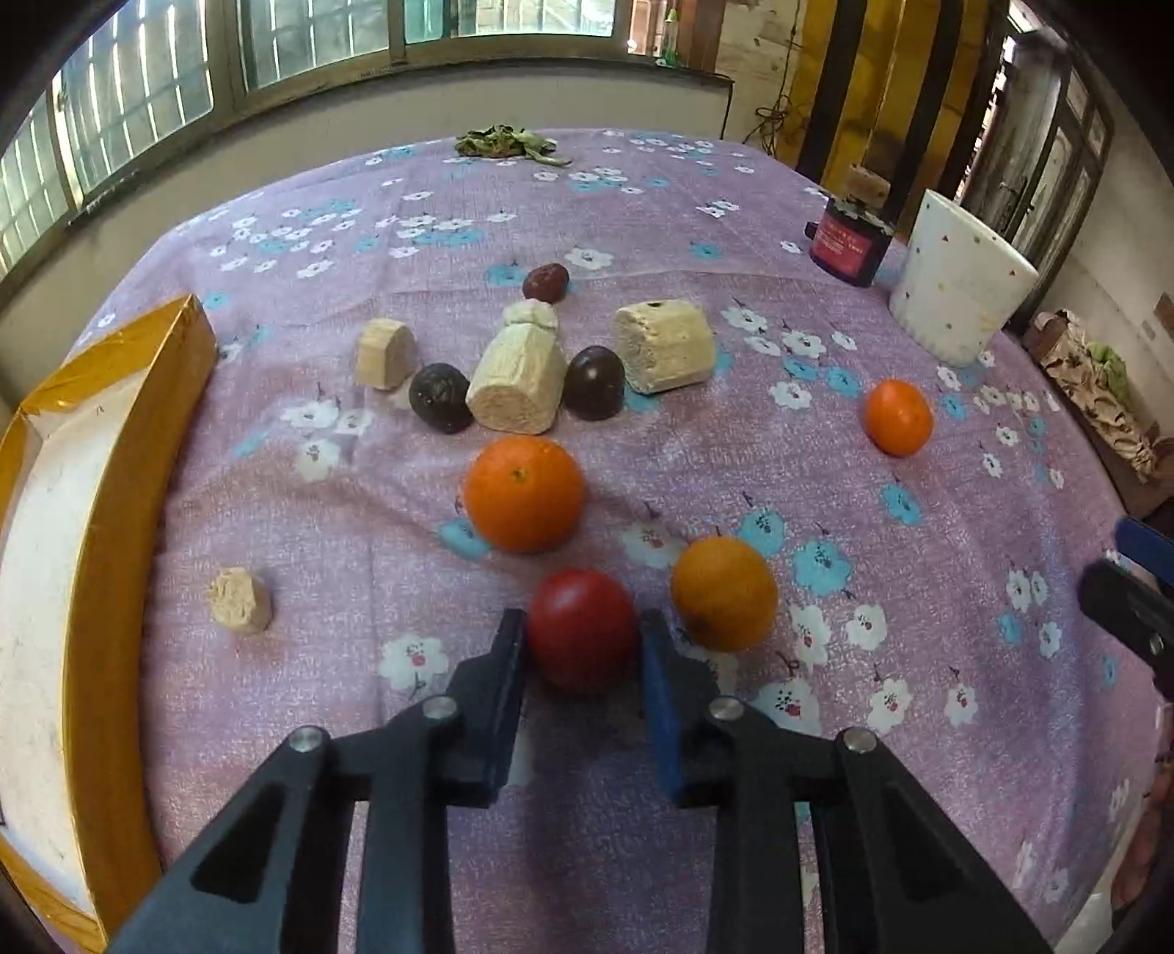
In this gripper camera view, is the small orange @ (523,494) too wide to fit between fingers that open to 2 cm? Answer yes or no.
Yes.

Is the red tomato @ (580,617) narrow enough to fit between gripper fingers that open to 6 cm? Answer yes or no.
Yes.

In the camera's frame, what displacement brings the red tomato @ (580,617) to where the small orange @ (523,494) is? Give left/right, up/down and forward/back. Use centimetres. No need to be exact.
Left: 2 cm, up: 3 cm, forward: 2 cm.

